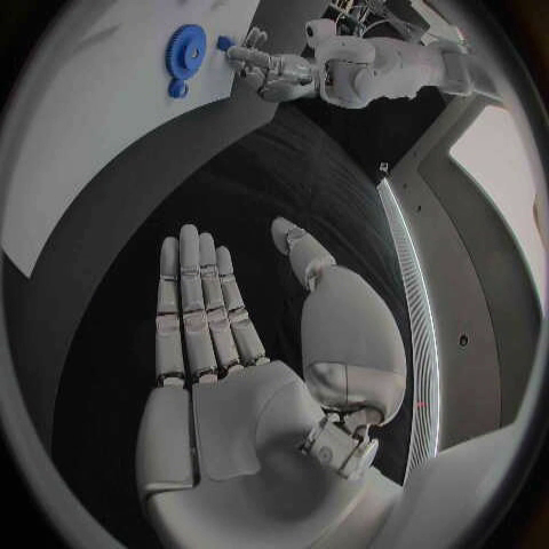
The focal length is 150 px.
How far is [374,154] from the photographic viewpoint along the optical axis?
213.7 cm

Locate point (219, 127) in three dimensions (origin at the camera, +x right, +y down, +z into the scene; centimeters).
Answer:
(-12.3, -28.6, 30.0)

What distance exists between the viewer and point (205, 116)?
0.231 metres

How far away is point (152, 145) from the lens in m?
0.159

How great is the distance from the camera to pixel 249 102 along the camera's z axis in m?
0.339

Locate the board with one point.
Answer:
(103, 127)

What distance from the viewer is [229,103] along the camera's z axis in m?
0.272

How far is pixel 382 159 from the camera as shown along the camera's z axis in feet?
6.989

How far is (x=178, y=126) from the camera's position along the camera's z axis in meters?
0.187

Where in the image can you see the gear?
(183, 48)

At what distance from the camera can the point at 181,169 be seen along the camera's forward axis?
26.7 centimetres
